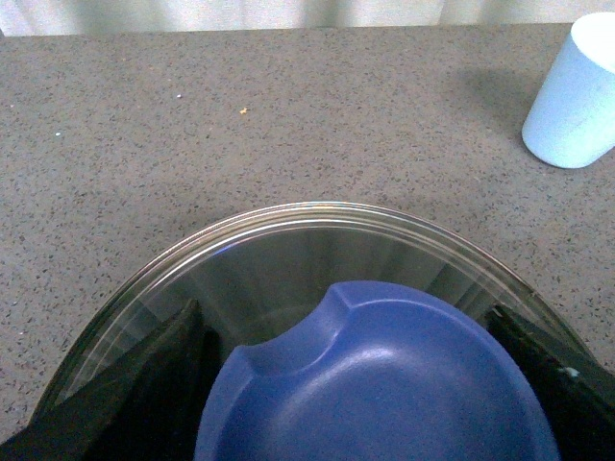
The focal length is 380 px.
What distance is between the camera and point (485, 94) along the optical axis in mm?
333

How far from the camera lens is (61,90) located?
0.309m

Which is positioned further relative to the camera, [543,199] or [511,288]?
[543,199]

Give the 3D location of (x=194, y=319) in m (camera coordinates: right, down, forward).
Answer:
(-0.028, 0.021, 0.096)

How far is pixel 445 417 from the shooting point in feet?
0.227

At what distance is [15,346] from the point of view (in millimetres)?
196

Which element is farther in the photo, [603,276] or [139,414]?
[603,276]

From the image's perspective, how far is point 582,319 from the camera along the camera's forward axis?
221 millimetres

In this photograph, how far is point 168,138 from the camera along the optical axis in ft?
0.928

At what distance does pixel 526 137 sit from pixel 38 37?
433 millimetres

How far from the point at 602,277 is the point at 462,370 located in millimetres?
227

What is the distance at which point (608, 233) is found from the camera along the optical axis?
255mm

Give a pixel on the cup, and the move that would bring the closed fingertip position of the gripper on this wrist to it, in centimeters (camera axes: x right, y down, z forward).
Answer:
[577,96], offset (16.3, -11.0, 14.0)

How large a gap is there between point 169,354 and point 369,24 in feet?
1.308

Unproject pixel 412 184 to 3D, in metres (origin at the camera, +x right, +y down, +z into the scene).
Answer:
(0.075, -0.036, 0.270)

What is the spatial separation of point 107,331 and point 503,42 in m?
0.436

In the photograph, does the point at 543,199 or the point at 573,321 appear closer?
the point at 573,321

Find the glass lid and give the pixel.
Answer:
(289,250)

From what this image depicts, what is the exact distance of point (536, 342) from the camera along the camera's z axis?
82 millimetres
